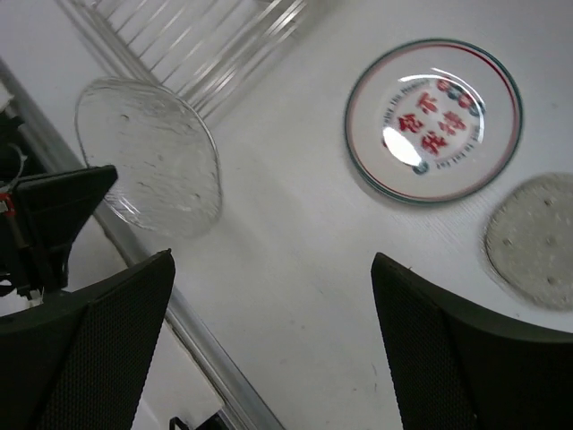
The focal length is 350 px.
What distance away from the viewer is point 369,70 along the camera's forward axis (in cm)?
43.3

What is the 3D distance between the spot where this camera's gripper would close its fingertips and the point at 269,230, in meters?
0.333

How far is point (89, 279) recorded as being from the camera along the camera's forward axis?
1.759 ft

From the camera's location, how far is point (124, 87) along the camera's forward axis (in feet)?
0.911

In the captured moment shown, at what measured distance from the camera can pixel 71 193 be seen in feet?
1.022

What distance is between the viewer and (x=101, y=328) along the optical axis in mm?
90

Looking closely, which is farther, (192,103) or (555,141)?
(192,103)

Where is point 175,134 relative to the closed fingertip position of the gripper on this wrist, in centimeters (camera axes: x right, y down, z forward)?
(-8.6, -8.7, 14.0)

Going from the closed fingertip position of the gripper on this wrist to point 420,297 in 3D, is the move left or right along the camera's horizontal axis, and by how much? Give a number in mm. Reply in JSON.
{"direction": "right", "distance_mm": 42}

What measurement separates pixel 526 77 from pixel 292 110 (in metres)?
0.293

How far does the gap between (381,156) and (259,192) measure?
0.170 meters

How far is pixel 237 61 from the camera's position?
51.0cm

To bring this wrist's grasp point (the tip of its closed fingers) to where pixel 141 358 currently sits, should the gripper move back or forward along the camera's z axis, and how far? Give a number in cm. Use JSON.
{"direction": "back", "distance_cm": 3.4}

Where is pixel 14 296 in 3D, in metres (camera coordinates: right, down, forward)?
(-0.440, 0.124, 0.560)

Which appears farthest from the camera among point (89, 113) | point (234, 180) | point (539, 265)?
point (234, 180)

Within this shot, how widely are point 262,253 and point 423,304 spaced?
15.60 inches

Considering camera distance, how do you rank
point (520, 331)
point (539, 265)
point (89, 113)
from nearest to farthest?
point (520, 331) → point (89, 113) → point (539, 265)

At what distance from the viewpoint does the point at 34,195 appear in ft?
0.960

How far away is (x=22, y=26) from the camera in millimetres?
607

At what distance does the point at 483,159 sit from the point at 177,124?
1.117 feet

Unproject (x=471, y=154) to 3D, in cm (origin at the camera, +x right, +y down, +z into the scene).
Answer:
(22.0, -7.8, 41.4)

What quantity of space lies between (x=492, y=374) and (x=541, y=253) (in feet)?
1.413

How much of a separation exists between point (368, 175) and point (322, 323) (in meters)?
0.199

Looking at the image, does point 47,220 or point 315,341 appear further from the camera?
point 315,341

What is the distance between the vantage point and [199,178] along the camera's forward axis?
30.5cm

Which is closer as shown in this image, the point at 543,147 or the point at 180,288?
the point at 543,147

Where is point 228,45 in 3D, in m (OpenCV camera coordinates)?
(-0.086, -0.258, 0.515)
